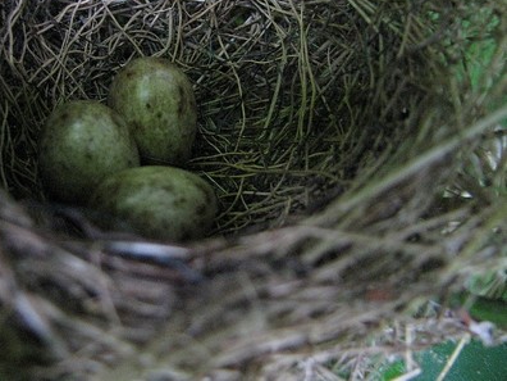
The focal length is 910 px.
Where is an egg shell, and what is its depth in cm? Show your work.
Location: (156, 203)
Opposite edges: (91, 199), (217, 208)
Span in the image = √((217 − 91)² + (208 − 199)²) = 126 px
Physical span ≈ 2.2 cm
Distance from the camera = focal length × physical span / span in the image = 910 × 2.2 / 126 = 15.9 cm
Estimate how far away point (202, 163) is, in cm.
19.4
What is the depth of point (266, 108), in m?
0.20
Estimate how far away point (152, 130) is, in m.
0.18
